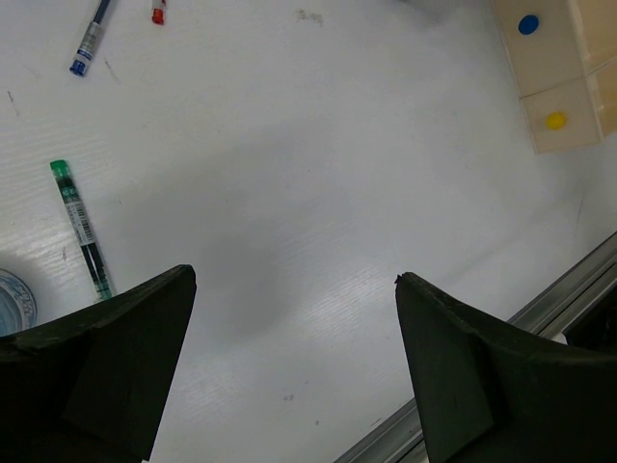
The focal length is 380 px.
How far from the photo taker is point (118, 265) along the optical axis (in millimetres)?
271

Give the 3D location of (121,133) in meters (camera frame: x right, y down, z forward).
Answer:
(-0.134, -0.073, 0.271)

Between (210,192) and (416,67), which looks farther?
(416,67)

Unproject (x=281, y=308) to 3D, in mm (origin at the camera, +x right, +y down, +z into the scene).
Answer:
(-24, 63, 328)

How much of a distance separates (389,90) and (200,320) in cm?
27.9

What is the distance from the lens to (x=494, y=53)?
440 millimetres

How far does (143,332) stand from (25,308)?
0.560 feet

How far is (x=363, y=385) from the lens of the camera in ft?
1.204

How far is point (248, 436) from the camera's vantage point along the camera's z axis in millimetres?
317

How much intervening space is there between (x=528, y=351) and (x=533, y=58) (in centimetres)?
47.3

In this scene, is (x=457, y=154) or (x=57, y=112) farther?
(x=457, y=154)

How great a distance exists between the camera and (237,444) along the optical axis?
1.026 feet

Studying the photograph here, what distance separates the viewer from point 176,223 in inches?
11.36

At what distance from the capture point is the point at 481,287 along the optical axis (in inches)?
17.21

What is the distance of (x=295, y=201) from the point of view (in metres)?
0.332

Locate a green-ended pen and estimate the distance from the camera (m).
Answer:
(80,227), 0.254 m

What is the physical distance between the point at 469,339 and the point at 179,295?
0.098 meters

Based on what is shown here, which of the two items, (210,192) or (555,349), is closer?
(555,349)
